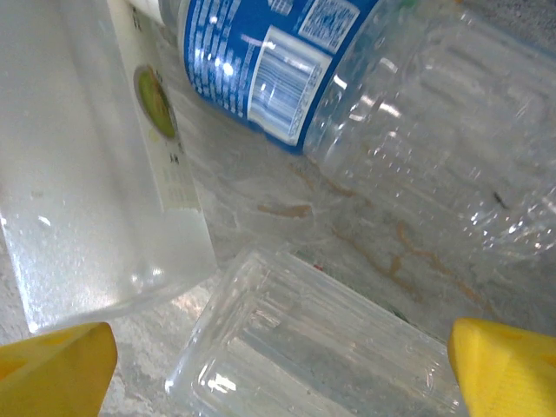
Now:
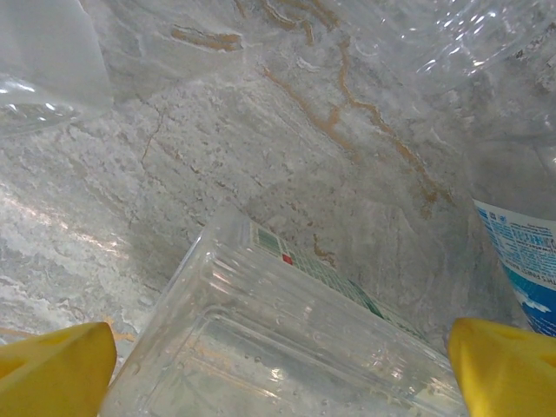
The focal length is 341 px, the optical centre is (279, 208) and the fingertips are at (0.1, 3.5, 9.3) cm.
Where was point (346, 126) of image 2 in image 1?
[408, 272]
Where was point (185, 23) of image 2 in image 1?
[268, 199]
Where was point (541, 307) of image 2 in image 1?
out of view
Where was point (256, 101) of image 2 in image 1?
[326, 254]
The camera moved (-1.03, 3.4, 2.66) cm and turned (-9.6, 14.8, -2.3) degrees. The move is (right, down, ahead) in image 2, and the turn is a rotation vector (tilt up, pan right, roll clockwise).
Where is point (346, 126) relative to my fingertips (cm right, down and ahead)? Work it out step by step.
In image 1: (408, 272)
Lens distortion: small
Without the rotation = (408, 272) rotated by (9.6, -14.8, 2.3) degrees = (312, 215)
Parallax in y = 215 - 126 = 89 px
Pixels from centre = 215 - 208 = 7 px
Depth = (focal length × move down - pixels from centre × move ahead) / parallax = (341 × 3.4 - 7 × 2.66) / 89 = (1159.4 - 18.62) / 89 = 1140.78 / 89 = 12.8 cm
Right of the camera = (x - centre x) × depth / focal length = (346 - 279) × 12.8 / 341 = 2.5 cm
Down from the camera = (y - centre y) × depth / focal length = (126 - 208) × 12.8 / 341 = -3.1 cm
From the fingertips = (right, down, depth) - fingertips = (2.5, -3.1, 12.8) - (0.1, 3.5, 9.3) = (2.4, -6.6, 3.5) cm
Between the fingers? no
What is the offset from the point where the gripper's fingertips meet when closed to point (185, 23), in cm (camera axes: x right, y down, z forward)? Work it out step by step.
In image 1: (268, 199)
Lens distortion: small
Without the rotation = (268, 199) rotated by (9.6, -14.8, 2.3) degrees = (177, 137)
Parallax in y = 137 - 23 = 114 px
Pixels from centre = 137 - 208 = -71 px
Depth = (focal length × move down - pixels from centre × move ahead) / parallax = (341 × 3.4 - (-71) × 2.66) / 114 = (1159.4 - (-188.86)) / 114 = 1348.26 / 114 = 11.8 cm
Right of the camera = (x - centre x) × depth / focal length = (185 - 279) × 11.8 / 341 = -3.3 cm
Down from the camera = (y - centre y) × depth / focal length = (23 - 208) × 11.8 / 341 = -6.4 cm
From the fingertips = (right, down, depth) - fingertips = (-3.3, -6.4, 11.8) - (0.1, 3.5, 9.3) = (-3.4, -9.9, 2.5) cm
Between the fingers? no
